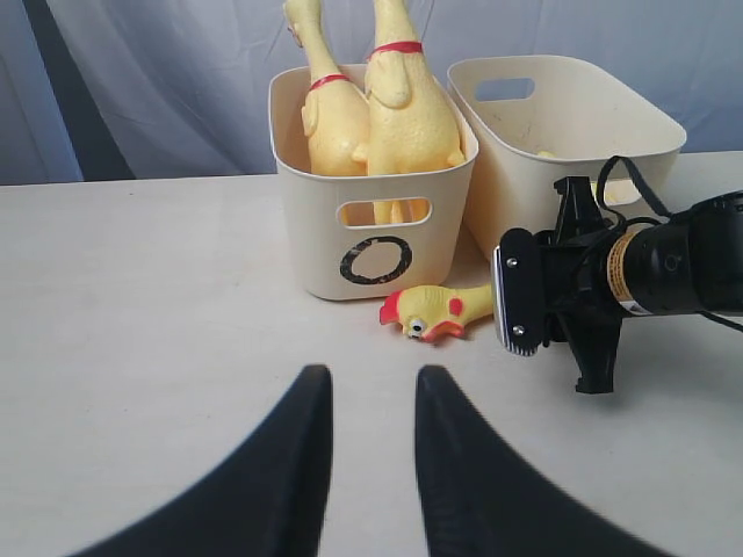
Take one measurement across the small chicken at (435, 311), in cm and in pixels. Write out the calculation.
Physical size ≈ 4.7 cm
Edges: (435, 286), (437, 339)
Size in pixels = √((437 - 435)² + (339 - 286)²) = 53 px
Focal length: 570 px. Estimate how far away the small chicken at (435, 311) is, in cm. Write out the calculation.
Distance = focal length × physical size / size in pixels = 570 × 4.7 / 53 = 50.5 cm
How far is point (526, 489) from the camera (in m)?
0.074
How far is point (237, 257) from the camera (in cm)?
59.6
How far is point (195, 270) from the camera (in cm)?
57.6
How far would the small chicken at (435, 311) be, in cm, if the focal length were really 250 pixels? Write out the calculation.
Distance = focal length × physical size / size in pixels = 250 × 4.7 / 53 = 22.2 cm
